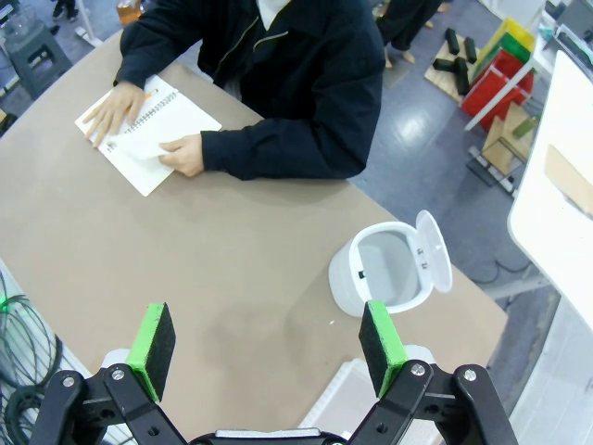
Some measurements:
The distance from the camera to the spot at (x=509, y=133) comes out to one hundred fifty-two centimetres.
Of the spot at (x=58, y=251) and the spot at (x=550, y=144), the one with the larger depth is the spot at (x=550, y=144).
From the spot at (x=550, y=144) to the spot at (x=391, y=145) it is one hundred four centimetres.
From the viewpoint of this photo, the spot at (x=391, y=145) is one hundred seventy-nine centimetres away.
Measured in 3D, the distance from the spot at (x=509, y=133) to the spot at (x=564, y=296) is one hundred nineteen centimetres.
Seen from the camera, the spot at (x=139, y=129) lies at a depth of sixty-three centimetres.
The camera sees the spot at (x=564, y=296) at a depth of sixty-eight centimetres.
